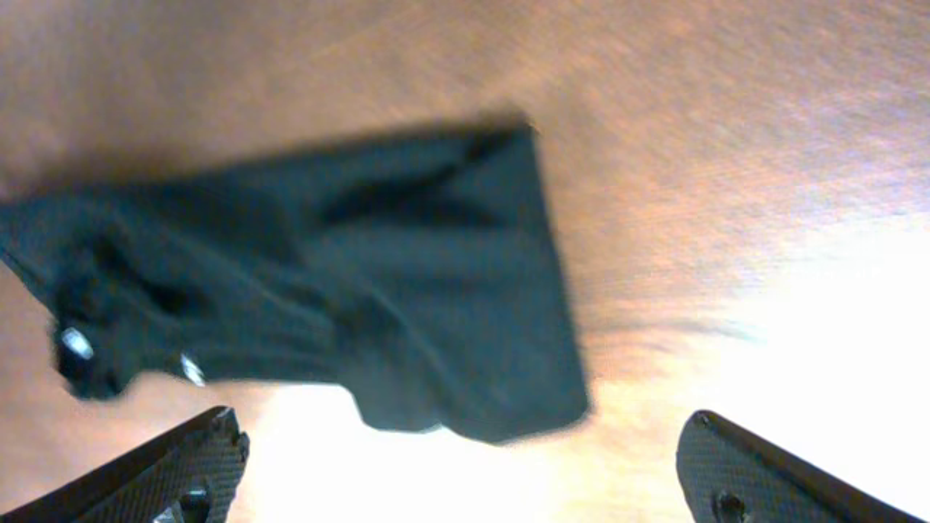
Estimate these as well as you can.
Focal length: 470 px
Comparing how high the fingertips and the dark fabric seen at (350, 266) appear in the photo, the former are lower.
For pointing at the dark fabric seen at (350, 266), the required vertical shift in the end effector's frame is down.
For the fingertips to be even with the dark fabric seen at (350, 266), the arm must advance 17.3cm.
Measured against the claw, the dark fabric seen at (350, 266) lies left.
